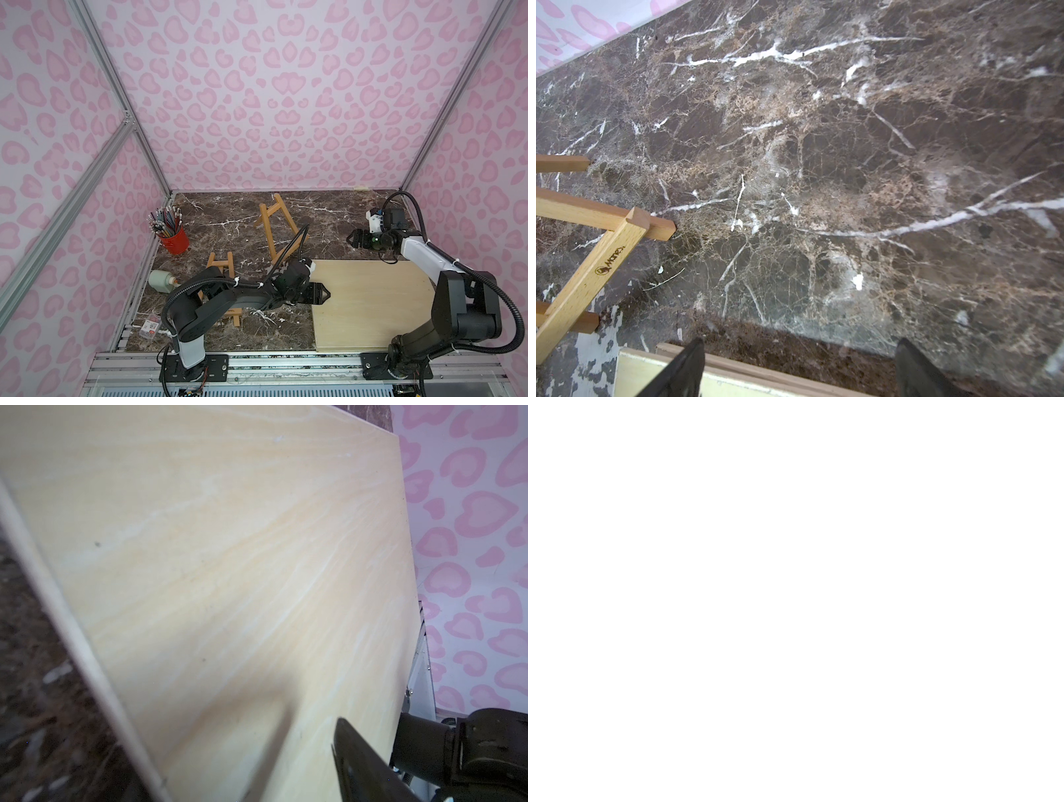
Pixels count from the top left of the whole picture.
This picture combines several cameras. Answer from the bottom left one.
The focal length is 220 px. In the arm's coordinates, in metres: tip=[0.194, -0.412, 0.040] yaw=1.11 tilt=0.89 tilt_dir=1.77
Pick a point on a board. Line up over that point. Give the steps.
Board: at (220, 560)
Where the gripper would land: (256, 728)
Offset right in the image: about -0.023 m
Offset up in the image: about 0.064 m
Image right, in the arm's axes = (cos(yaw), sin(yaw)) = (cos(1.11), sin(1.11)) = (0.445, 0.896)
Image up, in the arm's axes = (-sin(yaw), cos(yaw)) = (-0.896, 0.445)
Move = offset right * image right + offset up * image up = -0.023 * (0.445, 0.896) + 0.064 * (-0.896, 0.445) = (-0.068, 0.008) m
Goal = tip + move = (0.194, -0.412) + (-0.068, 0.008) = (0.126, -0.404) m
Distance to move = sqrt((-0.068)^2 + 0.008^2) = 0.068 m
Already lined up (within 0.02 m)? 0.068 >= 0.02, so no
